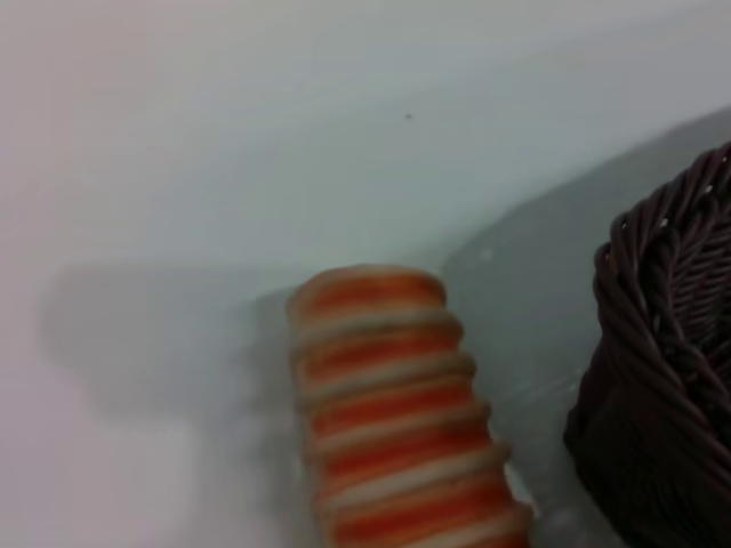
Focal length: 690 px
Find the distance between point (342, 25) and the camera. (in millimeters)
341mm
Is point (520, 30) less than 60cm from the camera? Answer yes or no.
yes
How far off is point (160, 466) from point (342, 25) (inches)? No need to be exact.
9in
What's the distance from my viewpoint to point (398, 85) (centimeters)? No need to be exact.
33cm
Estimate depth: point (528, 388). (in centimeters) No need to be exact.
29cm
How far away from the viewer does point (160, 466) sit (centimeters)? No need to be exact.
26cm
